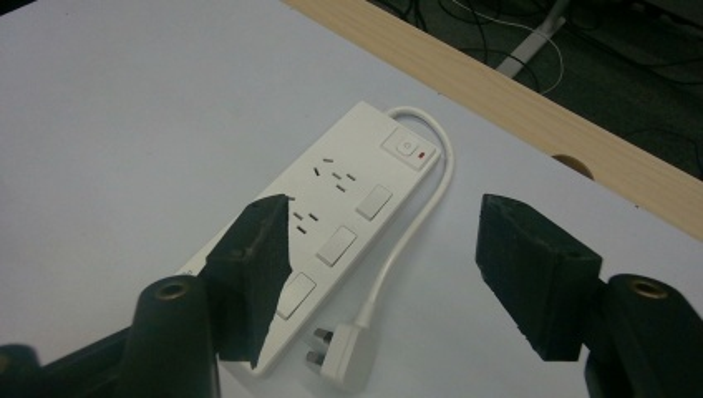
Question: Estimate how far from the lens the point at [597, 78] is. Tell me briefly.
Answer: Somewhere near 136.2 cm.

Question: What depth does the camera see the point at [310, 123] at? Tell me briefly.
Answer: 33.0 cm from the camera.

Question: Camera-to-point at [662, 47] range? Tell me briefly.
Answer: About 148.3 cm.

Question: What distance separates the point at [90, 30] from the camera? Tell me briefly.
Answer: Somewhere near 36.9 cm.

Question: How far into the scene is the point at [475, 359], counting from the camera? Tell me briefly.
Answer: About 24.1 cm from the camera.

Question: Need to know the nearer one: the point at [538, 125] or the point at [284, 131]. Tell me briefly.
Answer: The point at [284, 131] is nearer the lens.

